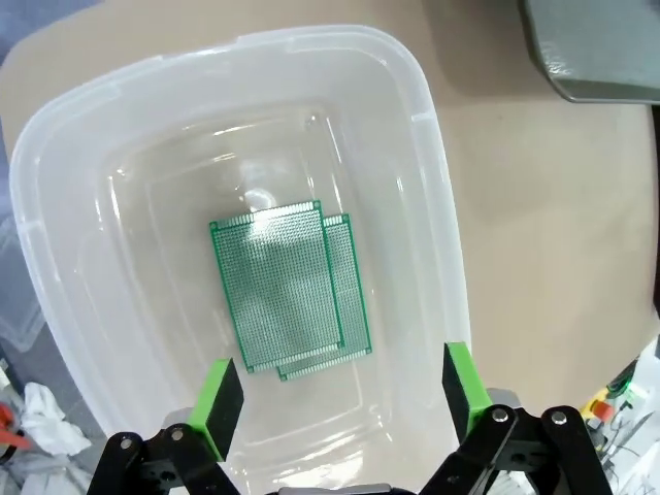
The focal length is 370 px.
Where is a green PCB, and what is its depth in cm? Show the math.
Position in the image: (271, 252)
Edge pixels: (226, 298), (330, 274)
Apparent size = sqrt((330 - 226)^2 + (298 - 274)^2) = 107 px
Actual size: about 8.0 cm
Depth = focal length * actual size / apparent size = 370 * 8.0 / 107 = 27.7 cm
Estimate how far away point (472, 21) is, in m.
0.28
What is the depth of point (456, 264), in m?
0.20
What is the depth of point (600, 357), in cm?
44.1
